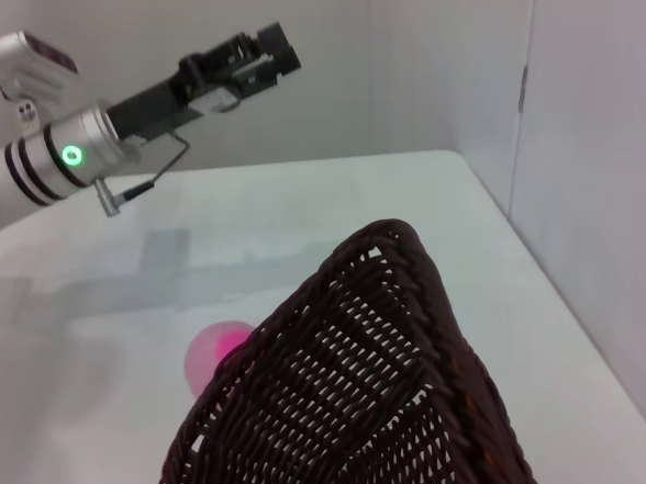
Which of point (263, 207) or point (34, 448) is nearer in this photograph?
point (34, 448)

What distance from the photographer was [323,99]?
1163 mm

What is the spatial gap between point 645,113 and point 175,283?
45.1 cm

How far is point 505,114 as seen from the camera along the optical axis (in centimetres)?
70.3

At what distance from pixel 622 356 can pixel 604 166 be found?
149 millimetres

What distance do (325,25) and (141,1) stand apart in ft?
0.947

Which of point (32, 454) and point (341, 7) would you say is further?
point (341, 7)

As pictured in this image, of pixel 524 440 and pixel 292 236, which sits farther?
pixel 292 236

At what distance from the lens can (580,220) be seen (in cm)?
56.1

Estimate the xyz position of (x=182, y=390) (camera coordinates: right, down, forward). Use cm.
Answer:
(-11.4, 12.1, 55.0)

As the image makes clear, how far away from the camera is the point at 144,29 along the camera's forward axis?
103.0cm

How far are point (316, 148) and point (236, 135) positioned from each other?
0.149 meters

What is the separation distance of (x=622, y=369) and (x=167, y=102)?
0.418 metres

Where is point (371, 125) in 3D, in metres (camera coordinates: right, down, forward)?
(0.089, -0.213, 1.212)

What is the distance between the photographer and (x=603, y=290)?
0.534m

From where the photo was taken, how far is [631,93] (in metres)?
0.456

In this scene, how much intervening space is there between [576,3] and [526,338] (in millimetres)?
277

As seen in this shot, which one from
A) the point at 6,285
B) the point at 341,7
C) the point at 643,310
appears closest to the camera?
the point at 643,310

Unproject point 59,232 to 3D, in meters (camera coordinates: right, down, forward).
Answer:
(-0.300, -0.011, 0.774)

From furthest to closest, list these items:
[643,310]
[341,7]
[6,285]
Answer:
1. [341,7]
2. [6,285]
3. [643,310]

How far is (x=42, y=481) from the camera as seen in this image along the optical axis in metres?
0.482

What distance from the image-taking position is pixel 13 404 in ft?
1.800

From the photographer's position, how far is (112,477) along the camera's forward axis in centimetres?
48.0
